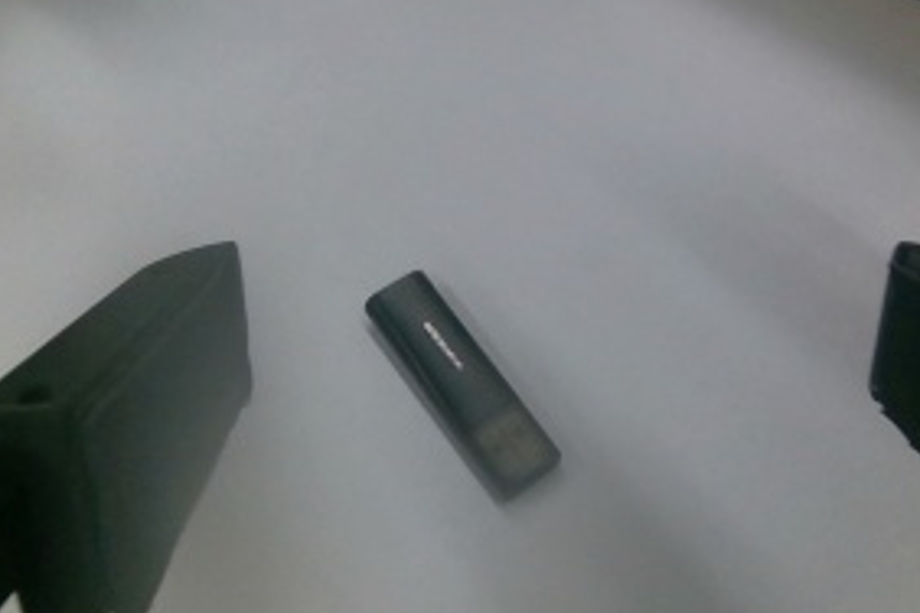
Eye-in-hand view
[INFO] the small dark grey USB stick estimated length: 2.4 inches
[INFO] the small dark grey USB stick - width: 0.7 inches
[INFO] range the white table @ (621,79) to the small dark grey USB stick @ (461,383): 5.0 inches
